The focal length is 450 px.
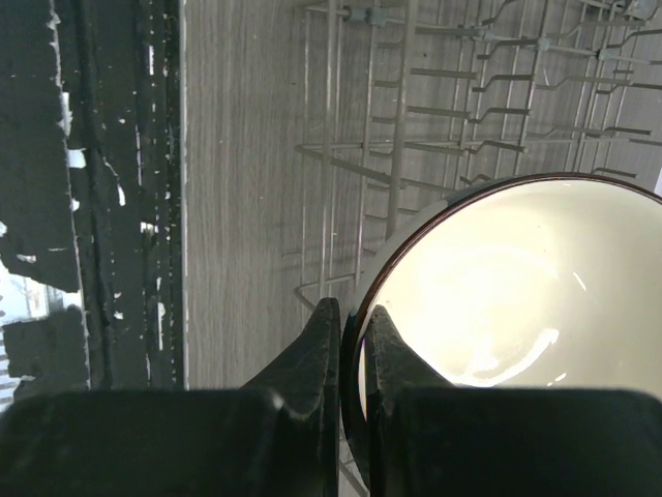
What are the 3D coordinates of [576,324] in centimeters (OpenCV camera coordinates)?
(9.0, 2.8, 15.5)

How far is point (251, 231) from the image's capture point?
14.44 inches

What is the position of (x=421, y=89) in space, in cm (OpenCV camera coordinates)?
(8.2, -14.3, 39.9)

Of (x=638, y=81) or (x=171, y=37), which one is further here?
(x=638, y=81)

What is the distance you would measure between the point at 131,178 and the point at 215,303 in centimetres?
11.8

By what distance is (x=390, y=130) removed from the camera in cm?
39.7

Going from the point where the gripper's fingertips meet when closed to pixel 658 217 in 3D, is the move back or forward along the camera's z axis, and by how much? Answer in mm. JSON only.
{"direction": "back", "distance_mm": 31}

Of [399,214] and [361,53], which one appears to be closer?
[361,53]

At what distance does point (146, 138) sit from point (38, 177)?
6.7 centimetres

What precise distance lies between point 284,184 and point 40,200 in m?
0.16

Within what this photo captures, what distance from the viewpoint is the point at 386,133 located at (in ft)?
1.30

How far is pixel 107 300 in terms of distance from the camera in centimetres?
32.8

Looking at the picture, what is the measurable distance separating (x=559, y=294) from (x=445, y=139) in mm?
304

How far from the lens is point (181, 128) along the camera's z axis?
31.5cm

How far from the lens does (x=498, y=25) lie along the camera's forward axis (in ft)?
1.36

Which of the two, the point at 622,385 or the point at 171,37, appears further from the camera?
the point at 171,37

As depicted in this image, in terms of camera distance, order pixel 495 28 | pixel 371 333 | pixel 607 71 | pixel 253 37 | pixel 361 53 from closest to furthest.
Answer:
1. pixel 371 333
2. pixel 253 37
3. pixel 361 53
4. pixel 495 28
5. pixel 607 71

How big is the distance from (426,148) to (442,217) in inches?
12.46

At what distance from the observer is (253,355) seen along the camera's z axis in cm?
40.8

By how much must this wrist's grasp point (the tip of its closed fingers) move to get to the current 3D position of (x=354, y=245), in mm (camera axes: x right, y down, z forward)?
(15, -22, 271)

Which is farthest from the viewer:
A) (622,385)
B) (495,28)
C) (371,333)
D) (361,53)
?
(495,28)

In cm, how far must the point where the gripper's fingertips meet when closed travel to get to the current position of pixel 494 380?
6.2

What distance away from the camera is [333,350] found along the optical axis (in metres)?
0.10

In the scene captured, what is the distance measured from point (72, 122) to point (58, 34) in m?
0.05

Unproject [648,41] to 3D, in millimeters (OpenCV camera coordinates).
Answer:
(400, -261, 533)

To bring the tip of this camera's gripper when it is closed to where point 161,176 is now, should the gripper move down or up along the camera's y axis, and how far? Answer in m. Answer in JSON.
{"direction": "up", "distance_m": 0.070}

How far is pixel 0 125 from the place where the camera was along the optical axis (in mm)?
267
